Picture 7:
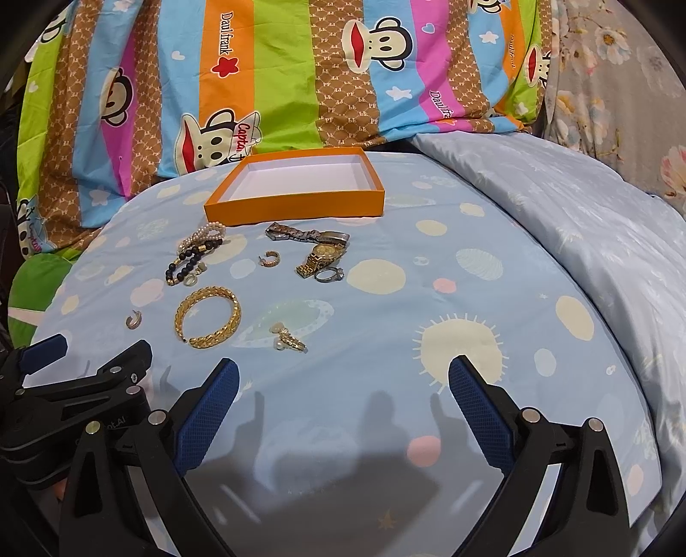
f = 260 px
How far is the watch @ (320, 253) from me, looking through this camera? around 22.7 centimeters
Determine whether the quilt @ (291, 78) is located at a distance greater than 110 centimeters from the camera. nope
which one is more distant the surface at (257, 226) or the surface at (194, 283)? the surface at (257, 226)
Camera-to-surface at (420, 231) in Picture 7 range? around 27.0 centimeters
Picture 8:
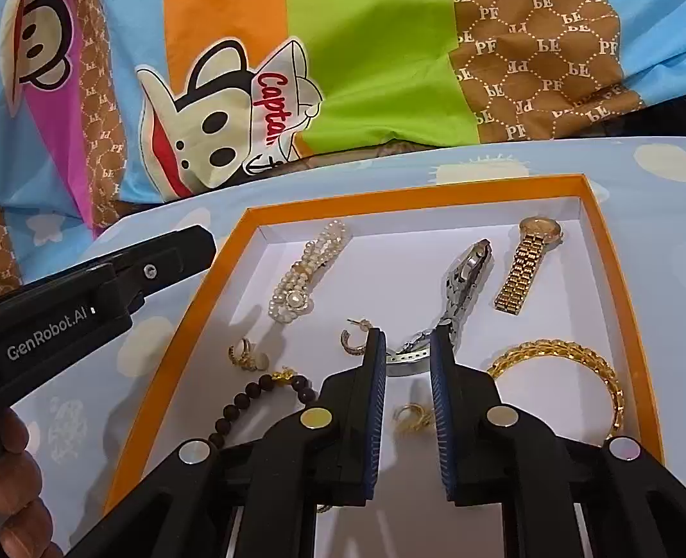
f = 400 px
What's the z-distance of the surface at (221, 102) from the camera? around 34.8 centimeters
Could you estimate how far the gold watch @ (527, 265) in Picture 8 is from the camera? around 18.0 centimeters
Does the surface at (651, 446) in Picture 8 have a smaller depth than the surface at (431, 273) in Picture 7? yep
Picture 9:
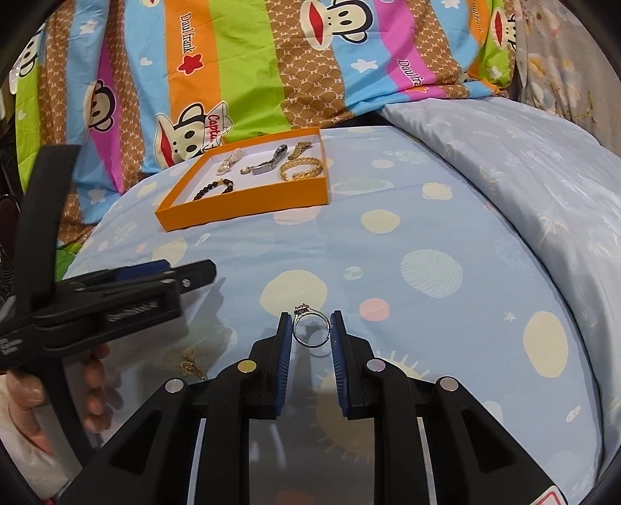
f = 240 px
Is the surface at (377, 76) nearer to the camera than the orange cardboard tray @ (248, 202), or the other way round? the orange cardboard tray @ (248, 202)
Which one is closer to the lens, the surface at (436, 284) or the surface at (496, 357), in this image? the surface at (496, 357)
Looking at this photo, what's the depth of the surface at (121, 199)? around 42.1 centimeters
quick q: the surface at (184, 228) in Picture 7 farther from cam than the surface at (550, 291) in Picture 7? yep
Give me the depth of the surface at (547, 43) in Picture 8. around 23.3 centimeters
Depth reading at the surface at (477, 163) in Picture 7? around 37.3 centimeters
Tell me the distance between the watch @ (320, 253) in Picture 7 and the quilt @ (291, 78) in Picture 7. around 53.1 centimeters
